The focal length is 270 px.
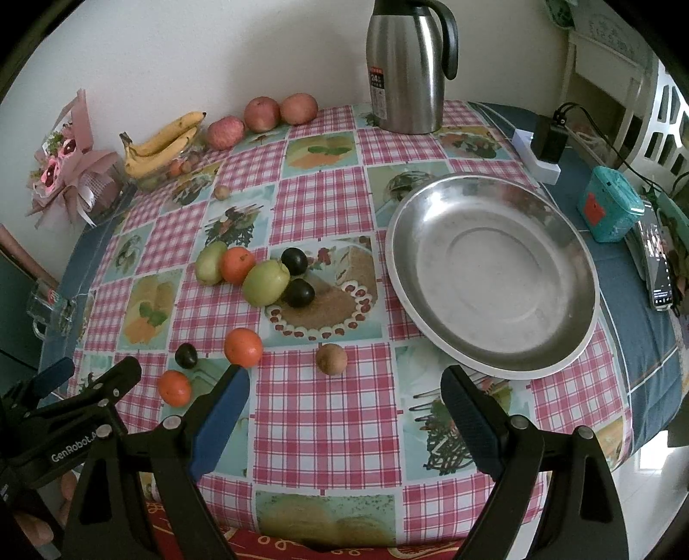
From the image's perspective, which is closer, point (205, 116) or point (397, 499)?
point (397, 499)

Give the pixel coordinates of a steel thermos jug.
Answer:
(405, 63)

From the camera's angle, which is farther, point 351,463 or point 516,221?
point 516,221

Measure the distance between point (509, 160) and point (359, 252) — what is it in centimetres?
30.0

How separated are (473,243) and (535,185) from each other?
0.18 m

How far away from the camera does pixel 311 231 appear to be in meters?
0.30

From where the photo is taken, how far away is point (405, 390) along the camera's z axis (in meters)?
0.21

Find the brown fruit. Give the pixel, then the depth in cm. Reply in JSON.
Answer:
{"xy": [331, 359], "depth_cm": 20.5}

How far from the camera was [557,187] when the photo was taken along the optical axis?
286 millimetres

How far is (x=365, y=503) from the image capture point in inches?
6.26

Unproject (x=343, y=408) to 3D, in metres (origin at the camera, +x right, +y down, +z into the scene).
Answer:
(0.000, 0.093, 0.206)

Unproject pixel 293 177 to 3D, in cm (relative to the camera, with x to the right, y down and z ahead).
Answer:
(-7.4, -17.4, 35.6)

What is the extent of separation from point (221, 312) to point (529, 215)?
37.9cm

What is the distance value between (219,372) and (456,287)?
9.85 inches

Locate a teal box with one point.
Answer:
[609,208]

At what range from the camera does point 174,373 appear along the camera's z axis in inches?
8.52

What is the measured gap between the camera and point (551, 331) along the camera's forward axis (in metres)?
0.20

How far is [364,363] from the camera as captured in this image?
22.3 centimetres

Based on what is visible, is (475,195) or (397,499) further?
(475,195)

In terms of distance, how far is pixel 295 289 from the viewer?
0.24 m

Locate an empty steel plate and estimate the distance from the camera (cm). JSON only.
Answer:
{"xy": [491, 276], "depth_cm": 24.1}
